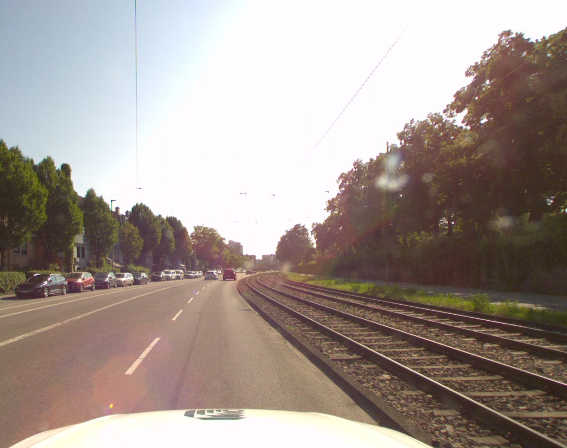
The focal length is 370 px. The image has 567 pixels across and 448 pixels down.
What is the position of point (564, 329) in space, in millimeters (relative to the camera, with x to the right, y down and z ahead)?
(6276, 2471, 9707)

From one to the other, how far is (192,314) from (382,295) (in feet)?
34.4

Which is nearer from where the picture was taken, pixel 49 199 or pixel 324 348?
pixel 324 348

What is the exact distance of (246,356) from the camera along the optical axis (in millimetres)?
6193

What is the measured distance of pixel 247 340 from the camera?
7.66 metres

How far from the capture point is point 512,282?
20.0 m

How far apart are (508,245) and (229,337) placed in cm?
1687

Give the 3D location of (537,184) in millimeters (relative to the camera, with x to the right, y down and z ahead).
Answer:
(13604, -1897, 24150)

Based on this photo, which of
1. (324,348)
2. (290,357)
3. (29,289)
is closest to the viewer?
(290,357)

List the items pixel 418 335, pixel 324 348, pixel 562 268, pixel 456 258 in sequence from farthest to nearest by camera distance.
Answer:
pixel 456 258
pixel 562 268
pixel 418 335
pixel 324 348

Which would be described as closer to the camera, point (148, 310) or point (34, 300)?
point (148, 310)

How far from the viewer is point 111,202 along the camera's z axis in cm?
4184

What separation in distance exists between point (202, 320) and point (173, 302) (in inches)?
246

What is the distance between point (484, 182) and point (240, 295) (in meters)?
16.9

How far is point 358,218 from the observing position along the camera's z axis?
1884 inches

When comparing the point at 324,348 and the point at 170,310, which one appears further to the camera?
the point at 170,310

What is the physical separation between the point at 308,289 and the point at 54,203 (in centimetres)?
2186

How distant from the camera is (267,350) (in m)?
6.65

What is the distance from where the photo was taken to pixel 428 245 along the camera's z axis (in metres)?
28.1

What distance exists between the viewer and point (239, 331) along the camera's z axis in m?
8.71

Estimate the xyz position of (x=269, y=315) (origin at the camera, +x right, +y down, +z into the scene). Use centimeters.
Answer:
(-51, 283, 1139)

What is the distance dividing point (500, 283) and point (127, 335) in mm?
19416

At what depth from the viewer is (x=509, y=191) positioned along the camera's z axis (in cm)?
2421
